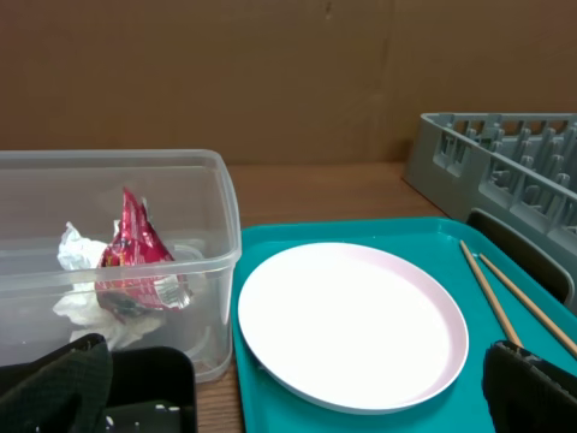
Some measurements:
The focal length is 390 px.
**Question:** How far back from the lens is the spot at pixel [423, 152]? Reply in plain English.
**Answer:** The distance from the camera to the spot at pixel [423, 152] is 57.8 cm.

**Question:** How far into the scene is the spot at pixel [73, 143], counting from the camera? Reply in plain English.
**Answer:** The estimated depth of the spot at pixel [73, 143] from the camera is 55.1 cm.

**Question:** Along the viewing direction, how far away is the spot at pixel [439, 371]? Reply in plain English.
**Answer:** Seen from the camera, the spot at pixel [439, 371] lies at a depth of 28.6 cm.

**Question:** Is the separation between the spot at pixel [208, 309] and the camera under 18 cm? Answer yes or no.
**Answer:** no

**Question:** Has the spot at pixel [140, 199] got more than 90 cm of space between it and the camera? Answer yes or no.
**Answer:** no

